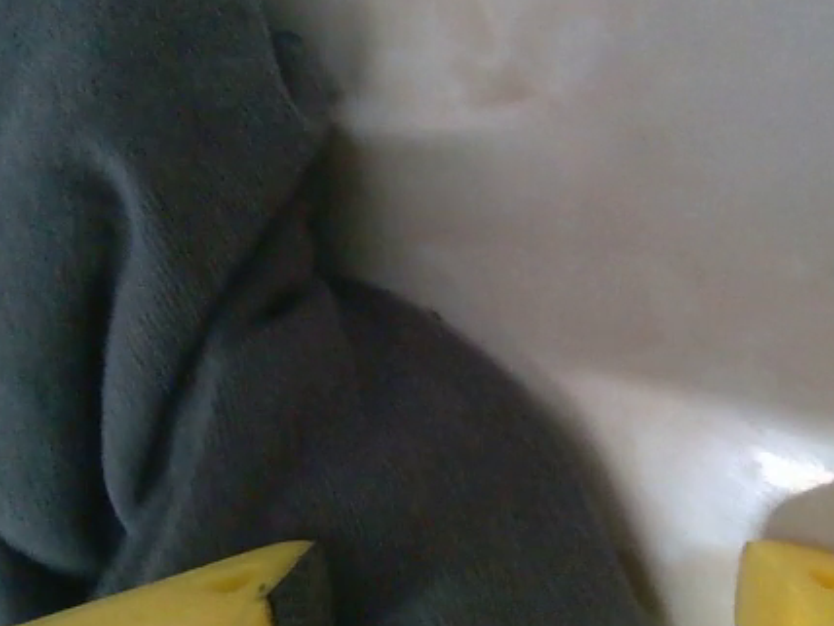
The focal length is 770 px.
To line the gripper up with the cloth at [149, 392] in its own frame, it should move 4.6 centimeters to the left and 2.1 centimeters up.
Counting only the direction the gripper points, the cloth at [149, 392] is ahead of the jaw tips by 0.9 centimeters.
